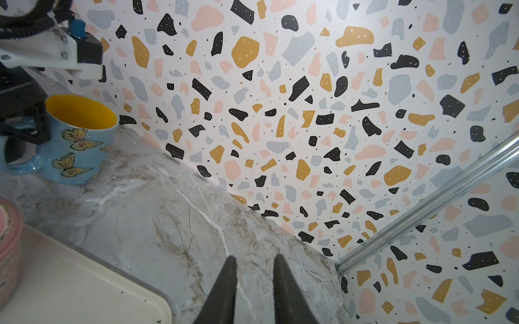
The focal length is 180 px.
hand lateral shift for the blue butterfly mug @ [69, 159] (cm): 27.0 left
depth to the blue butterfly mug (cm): 26.8
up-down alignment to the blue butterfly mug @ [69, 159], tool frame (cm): 3.2 down
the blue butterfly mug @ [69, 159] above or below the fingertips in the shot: above
